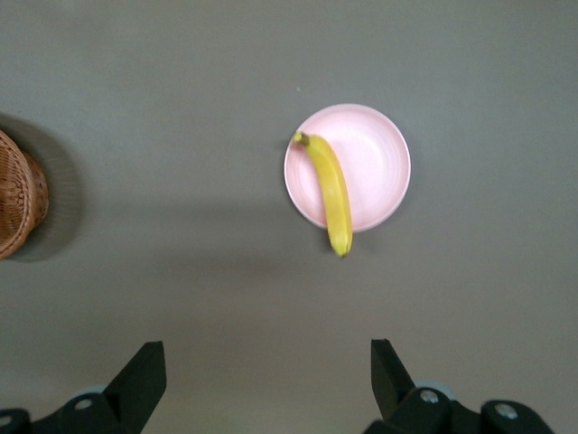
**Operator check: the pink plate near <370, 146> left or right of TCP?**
right

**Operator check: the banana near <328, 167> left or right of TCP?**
right

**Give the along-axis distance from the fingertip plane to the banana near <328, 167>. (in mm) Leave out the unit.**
372

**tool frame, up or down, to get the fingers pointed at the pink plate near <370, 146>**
up

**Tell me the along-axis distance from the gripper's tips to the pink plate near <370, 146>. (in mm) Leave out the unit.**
407

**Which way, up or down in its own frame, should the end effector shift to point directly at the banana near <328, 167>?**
up

